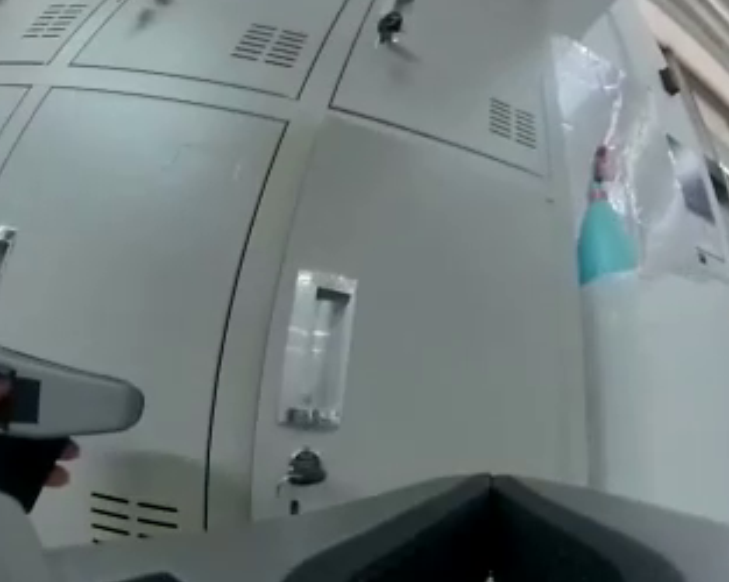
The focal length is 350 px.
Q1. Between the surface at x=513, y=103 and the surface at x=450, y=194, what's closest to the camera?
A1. The surface at x=450, y=194.

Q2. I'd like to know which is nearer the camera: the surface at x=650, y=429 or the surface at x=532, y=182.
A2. The surface at x=650, y=429.

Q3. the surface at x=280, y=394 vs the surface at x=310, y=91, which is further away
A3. The surface at x=310, y=91.

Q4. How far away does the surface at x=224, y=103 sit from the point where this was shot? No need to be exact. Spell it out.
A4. Thirteen inches.

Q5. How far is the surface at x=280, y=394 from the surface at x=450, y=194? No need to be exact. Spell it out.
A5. Nine inches.

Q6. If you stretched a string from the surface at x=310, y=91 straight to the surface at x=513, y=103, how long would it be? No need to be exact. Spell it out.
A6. Ten inches.

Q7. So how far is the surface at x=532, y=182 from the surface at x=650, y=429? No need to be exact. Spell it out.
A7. Twelve inches.

